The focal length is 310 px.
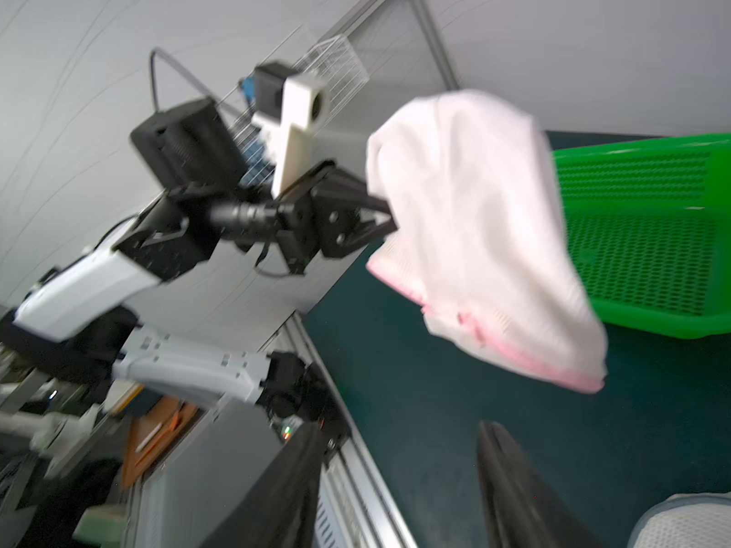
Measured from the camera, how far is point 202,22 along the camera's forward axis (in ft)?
1.937

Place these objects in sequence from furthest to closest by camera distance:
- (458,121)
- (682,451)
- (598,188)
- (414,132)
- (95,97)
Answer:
(95,97) → (598,188) → (682,451) → (414,132) → (458,121)

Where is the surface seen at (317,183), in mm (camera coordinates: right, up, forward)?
(-38, 70, 259)

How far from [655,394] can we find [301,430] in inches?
17.08

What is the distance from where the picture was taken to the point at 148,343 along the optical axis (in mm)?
459

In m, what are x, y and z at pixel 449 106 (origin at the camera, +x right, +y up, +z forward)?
(0.052, 0.096, 0.182)

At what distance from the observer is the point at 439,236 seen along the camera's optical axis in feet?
0.672

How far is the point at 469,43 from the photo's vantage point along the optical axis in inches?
27.13

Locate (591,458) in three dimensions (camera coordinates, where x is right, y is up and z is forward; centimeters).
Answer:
(26.0, -19.8, 33.3)

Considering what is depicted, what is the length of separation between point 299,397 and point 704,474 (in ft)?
1.701

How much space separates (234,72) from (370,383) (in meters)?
0.632

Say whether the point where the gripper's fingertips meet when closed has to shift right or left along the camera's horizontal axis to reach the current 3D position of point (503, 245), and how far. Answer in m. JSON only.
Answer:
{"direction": "right", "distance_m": 0.070}

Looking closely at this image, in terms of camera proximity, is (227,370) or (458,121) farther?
(227,370)

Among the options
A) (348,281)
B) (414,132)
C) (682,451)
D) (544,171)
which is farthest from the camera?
(348,281)

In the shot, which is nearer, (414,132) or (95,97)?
(414,132)

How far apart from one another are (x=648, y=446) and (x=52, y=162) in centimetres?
96.4

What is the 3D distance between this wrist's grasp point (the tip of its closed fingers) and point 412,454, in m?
0.427

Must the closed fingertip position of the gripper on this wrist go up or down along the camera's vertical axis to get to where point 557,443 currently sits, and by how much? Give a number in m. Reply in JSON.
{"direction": "down", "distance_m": 0.145}

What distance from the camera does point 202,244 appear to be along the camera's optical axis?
318 mm

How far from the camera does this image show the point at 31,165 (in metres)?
0.582

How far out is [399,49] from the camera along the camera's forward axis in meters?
0.741

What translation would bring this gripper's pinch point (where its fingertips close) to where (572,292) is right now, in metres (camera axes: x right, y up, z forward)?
(0.098, 0.039, 0.056)

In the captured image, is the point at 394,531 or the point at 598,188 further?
the point at 598,188

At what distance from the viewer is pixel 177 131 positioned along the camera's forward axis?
0.870 ft

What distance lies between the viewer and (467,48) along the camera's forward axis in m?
0.704

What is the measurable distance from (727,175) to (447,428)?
0.489 meters

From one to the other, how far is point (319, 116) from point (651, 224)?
1.650 ft
